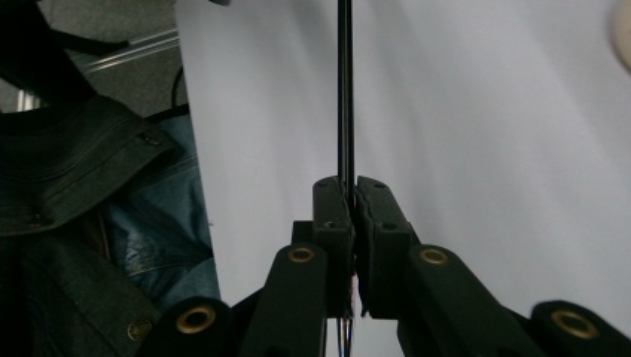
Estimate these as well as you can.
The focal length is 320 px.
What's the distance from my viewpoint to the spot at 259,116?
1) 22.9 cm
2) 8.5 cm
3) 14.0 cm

1) 22.9 cm

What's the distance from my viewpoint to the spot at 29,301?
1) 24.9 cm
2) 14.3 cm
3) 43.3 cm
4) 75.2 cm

1) 24.9 cm

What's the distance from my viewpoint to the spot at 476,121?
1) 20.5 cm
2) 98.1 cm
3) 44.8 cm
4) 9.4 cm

1) 20.5 cm

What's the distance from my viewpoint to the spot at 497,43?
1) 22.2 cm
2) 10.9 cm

1) 22.2 cm

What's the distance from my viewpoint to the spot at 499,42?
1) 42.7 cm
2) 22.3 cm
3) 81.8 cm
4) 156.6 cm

2) 22.3 cm

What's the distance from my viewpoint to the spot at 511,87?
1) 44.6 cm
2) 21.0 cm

2) 21.0 cm

